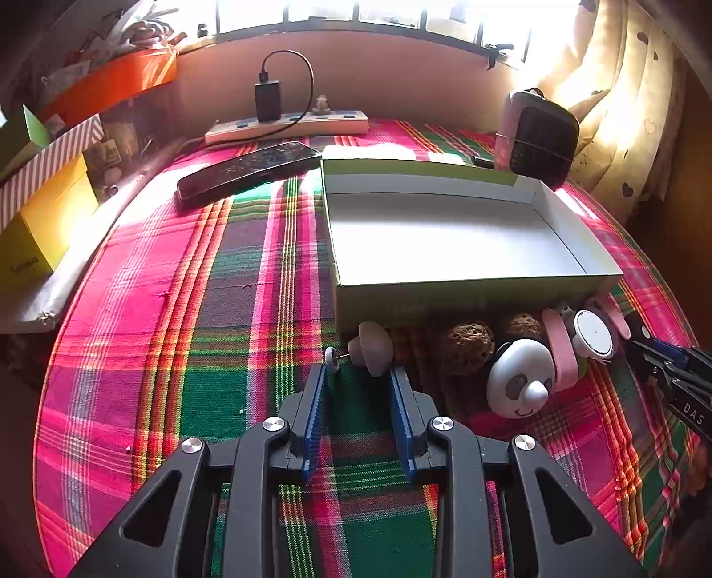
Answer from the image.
- how far away is the point at (302, 445) from the point at (444, 449)
Answer in m. Just the number.
= 0.043
- Is the point at (398, 403) in excess of 0.049 m from the lens? (Y/N)
= Y
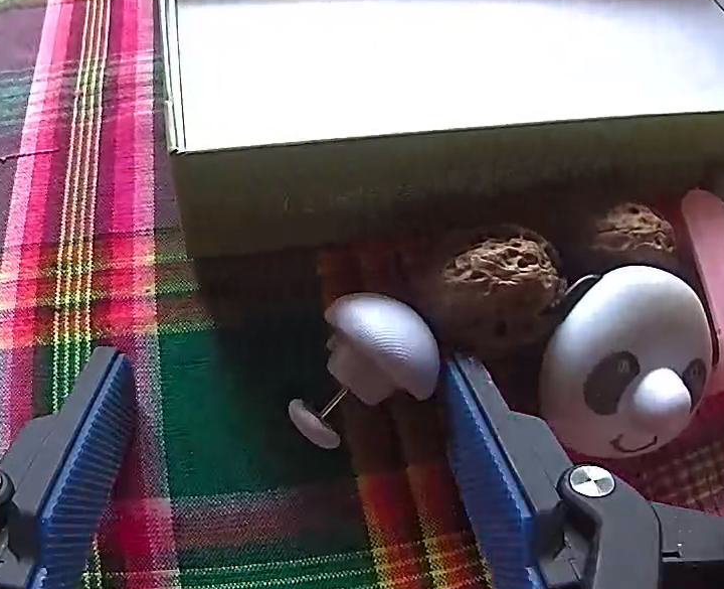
- how far away is the point at (495, 483) from the point at (432, 352)
Answer in m. Just the number.
= 0.032
- Is the point at (609, 242) in excess of 0.074 m from the lens? (Y/N)
= Y
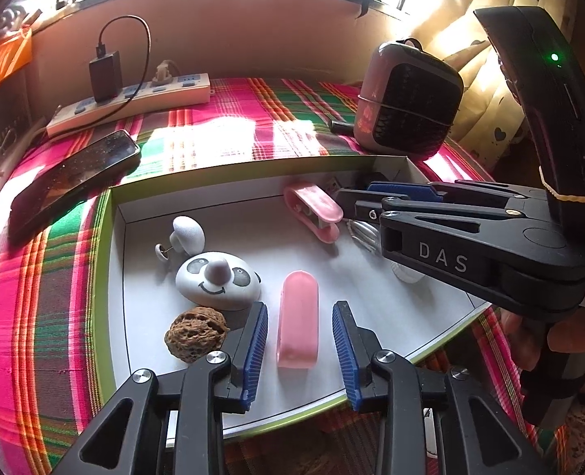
- how far away is the point at (197, 390) from the point at (265, 314)
Answer in m. Just the number.
= 0.056
- Is the point at (265, 314) in excess of 0.27 m from the lens? (Y/N)
= N
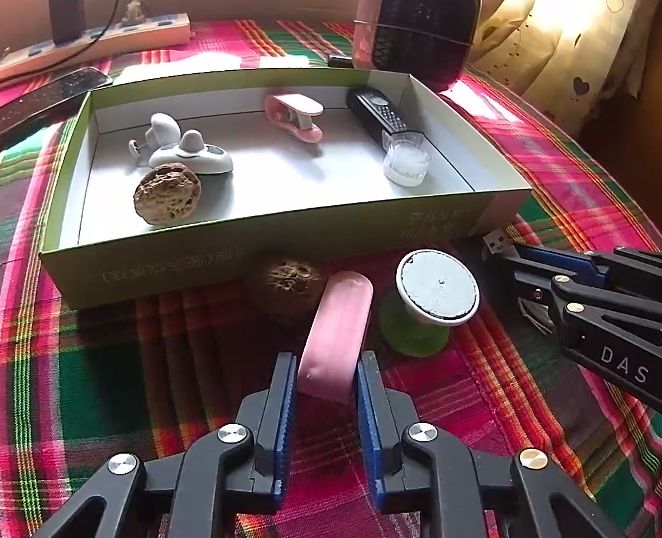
- how far away is the point at (17, 286) from the point at (493, 51)
Answer in m. Just the number.
= 0.897
- Is the point at (17, 286) in excess of 0.2 m from the lens? (Y/N)
= N
